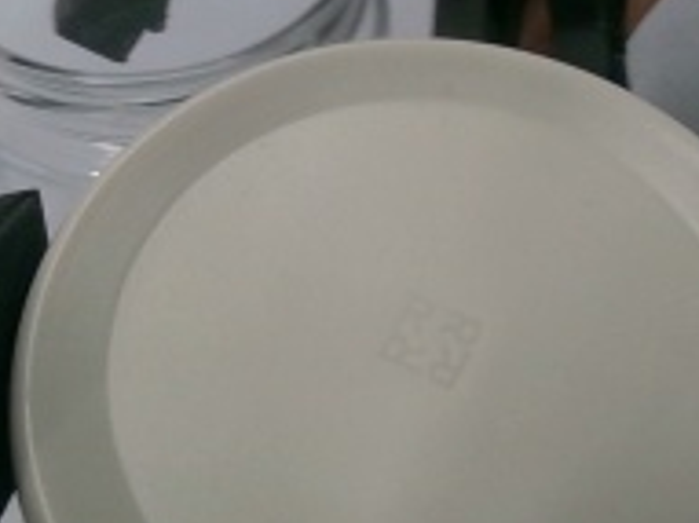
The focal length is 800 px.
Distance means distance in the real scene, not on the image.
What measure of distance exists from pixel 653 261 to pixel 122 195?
2.23 inches

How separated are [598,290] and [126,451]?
50 mm

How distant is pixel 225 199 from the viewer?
8.7 cm

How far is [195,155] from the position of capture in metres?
0.089

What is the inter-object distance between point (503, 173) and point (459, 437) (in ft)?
0.097

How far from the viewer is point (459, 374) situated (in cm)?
7.8

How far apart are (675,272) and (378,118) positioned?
0.036 metres

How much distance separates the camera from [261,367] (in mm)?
79

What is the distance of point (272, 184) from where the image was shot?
0.287ft

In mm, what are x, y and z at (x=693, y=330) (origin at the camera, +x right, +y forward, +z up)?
(35, 79, -7)

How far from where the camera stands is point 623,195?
8.5cm

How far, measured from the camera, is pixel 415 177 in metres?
0.087

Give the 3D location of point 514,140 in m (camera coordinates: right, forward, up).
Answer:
(0.018, 0.088, 0.013)

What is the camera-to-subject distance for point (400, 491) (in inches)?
2.89

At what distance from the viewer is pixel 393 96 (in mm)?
91

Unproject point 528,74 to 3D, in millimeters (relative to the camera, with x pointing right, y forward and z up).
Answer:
(20, 91, 21)

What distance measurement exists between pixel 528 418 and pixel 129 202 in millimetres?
47
